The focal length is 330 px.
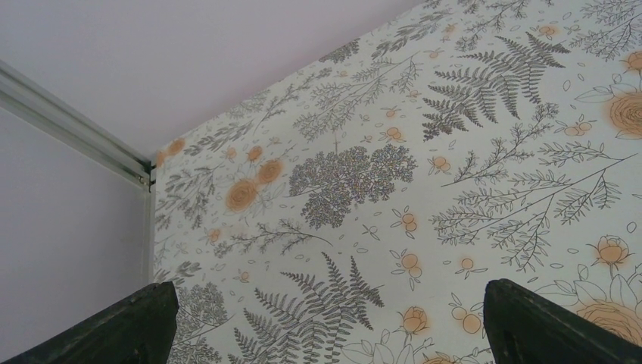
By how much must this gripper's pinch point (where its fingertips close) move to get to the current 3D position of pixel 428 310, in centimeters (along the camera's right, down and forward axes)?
(7.6, 6.1, 14.5)

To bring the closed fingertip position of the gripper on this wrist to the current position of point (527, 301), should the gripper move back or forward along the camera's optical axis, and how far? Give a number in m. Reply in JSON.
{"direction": "back", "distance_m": 0.020}

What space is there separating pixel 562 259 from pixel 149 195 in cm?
49.6

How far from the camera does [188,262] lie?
34.7cm

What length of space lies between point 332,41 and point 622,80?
0.303m

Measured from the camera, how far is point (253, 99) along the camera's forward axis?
1.449 ft

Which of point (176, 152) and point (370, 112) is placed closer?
point (370, 112)

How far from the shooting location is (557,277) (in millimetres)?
220

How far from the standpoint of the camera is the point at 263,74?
443 mm

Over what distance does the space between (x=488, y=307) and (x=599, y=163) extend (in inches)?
9.02

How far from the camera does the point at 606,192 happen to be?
0.234 m

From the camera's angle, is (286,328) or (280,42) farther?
(280,42)

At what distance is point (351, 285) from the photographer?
0.888 ft

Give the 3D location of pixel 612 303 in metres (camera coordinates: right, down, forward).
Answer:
(0.182, 0.077, 0.203)

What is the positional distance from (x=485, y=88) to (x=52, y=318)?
462 millimetres

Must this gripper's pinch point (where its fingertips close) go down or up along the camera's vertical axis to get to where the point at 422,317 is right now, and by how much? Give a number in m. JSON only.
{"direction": "down", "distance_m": 0.066}

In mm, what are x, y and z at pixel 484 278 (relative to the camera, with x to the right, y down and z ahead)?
(118, 71, 237)

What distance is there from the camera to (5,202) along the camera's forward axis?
0.995 ft

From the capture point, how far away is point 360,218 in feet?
0.976

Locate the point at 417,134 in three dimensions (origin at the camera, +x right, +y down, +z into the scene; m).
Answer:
(0.092, -0.045, 0.318)

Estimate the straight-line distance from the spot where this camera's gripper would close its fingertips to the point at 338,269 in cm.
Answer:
19.1

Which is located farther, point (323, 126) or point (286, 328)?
point (323, 126)

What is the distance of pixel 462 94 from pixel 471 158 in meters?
0.075

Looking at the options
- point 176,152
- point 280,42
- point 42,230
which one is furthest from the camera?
point 176,152

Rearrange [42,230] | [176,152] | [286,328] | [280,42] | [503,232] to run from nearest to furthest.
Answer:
[503,232], [286,328], [42,230], [280,42], [176,152]

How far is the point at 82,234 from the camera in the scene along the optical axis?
1.198ft

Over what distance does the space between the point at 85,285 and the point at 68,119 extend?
0.675 ft
